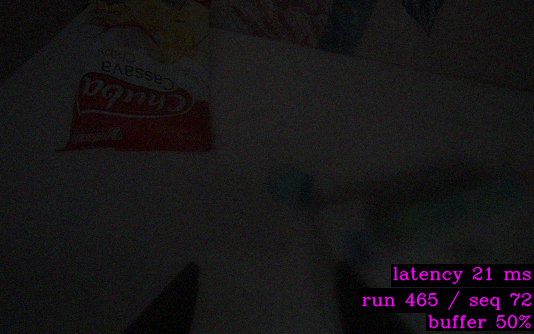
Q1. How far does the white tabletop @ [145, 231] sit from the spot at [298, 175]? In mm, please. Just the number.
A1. 190

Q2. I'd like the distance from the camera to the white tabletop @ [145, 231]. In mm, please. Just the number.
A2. 214

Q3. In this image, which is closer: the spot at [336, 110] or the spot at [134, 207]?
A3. spot at [134, 207]

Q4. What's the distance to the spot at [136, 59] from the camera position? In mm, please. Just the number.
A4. 256

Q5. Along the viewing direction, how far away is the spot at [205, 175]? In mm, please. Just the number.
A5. 254

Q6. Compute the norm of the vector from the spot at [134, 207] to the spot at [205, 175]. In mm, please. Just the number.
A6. 88

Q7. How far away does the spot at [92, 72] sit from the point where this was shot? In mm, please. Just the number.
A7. 234

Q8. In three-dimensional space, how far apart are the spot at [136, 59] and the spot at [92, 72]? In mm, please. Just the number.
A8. 52

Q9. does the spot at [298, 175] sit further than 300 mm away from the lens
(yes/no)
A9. no

